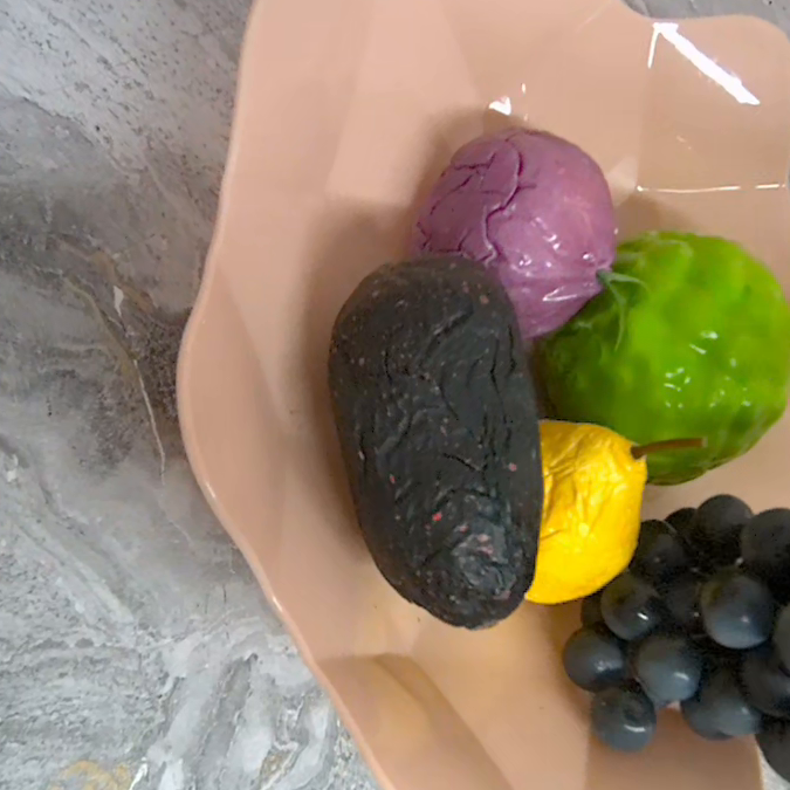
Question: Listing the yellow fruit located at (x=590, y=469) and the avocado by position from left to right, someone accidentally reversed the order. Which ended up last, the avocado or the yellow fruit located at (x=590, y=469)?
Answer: the avocado

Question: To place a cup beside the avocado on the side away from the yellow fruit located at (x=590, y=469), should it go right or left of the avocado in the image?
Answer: left

